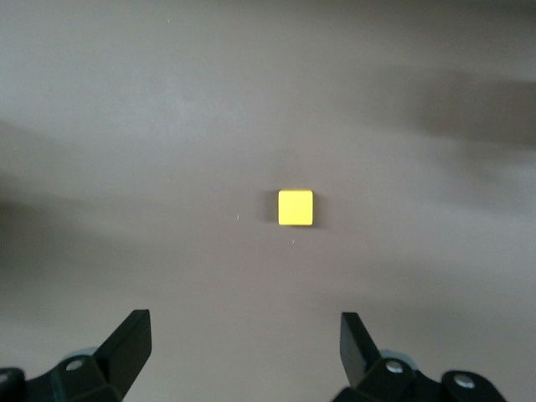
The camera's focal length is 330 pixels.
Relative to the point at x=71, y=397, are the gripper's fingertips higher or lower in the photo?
higher
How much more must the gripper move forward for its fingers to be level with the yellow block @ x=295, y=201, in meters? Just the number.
0.316
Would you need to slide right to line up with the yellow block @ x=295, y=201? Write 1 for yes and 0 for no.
1
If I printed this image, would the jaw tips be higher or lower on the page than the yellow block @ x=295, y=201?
lower
